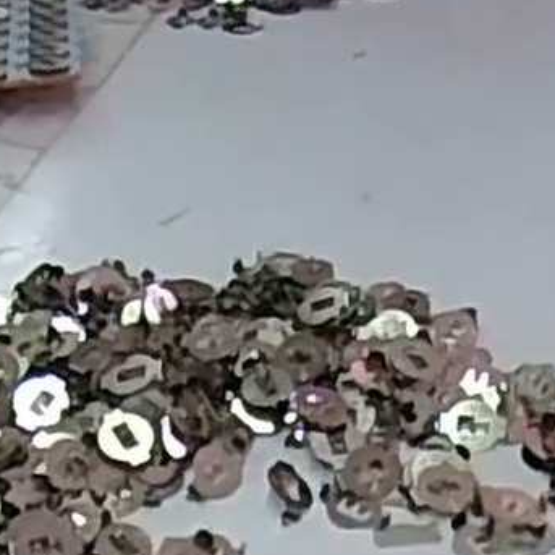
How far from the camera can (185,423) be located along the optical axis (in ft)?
1.27

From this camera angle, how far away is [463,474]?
37.6cm

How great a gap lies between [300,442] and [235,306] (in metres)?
0.07

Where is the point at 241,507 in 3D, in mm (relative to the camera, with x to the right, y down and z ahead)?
(-11, 70, 369)

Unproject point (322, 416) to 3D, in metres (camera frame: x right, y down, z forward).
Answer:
(0.014, 0.045, 0.392)

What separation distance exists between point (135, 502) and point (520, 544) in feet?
0.38

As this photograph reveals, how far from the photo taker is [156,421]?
383 mm

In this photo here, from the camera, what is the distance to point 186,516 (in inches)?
14.38

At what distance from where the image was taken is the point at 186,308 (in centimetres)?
44.5

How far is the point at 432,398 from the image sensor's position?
40.5 centimetres

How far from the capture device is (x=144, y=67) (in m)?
0.65

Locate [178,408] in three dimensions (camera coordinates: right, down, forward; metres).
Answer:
(-0.032, 0.042, 0.388)

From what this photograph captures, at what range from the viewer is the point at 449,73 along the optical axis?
25.89 inches

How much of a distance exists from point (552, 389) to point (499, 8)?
35.6cm

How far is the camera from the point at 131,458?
0.37 metres
